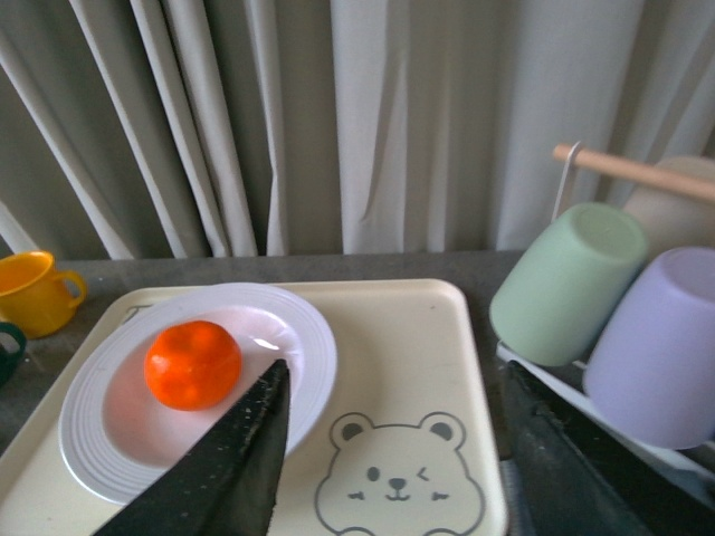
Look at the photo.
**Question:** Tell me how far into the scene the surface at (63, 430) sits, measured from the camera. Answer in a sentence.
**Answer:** The surface at (63, 430) sits about 0.331 m away.

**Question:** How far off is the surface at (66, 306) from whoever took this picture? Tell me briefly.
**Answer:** Approximately 0.481 m.

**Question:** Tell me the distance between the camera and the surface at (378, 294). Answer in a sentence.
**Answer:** The depth is 0.481 m.

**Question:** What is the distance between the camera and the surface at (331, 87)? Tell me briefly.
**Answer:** 0.438 m, roughly.

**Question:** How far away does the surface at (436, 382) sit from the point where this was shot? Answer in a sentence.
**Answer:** The camera is 0.381 m from the surface at (436, 382).

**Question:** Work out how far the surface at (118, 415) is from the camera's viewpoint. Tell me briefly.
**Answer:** About 0.354 m.

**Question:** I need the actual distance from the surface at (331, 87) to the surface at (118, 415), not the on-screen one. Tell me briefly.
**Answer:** Looks like 0.351 m.

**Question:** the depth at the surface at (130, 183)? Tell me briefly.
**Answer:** Roughly 0.532 m from the viewpoint.

